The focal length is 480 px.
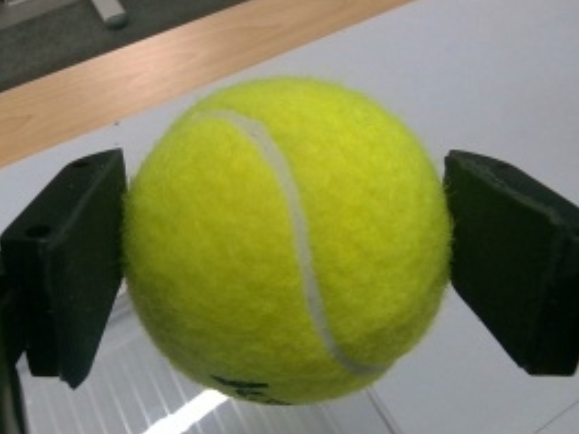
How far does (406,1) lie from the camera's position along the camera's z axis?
1.532ft

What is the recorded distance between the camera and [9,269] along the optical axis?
2.65 inches

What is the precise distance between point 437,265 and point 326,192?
2.5 centimetres

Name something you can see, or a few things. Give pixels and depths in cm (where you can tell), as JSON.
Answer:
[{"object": "clear tray", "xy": [227, 432]}, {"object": "tennis ball", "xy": [287, 241], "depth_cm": 6.4}]

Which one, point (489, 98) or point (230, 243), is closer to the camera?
point (230, 243)

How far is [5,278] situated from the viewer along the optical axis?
0.07 meters

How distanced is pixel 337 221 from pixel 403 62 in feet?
1.14

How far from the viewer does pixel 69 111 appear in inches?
14.61

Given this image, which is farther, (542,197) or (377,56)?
(377,56)

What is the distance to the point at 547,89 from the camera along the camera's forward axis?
373mm

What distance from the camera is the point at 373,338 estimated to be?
0.07 metres

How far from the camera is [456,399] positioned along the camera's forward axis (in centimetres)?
24.7

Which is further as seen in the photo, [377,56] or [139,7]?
[139,7]

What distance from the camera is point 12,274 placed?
67mm

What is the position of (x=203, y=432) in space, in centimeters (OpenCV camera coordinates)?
(-4.2, 10.5, 22.7)

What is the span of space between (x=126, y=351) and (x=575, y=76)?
1.242 ft

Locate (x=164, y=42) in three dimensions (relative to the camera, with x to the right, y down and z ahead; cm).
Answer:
(-11.2, -15.4, 41.8)
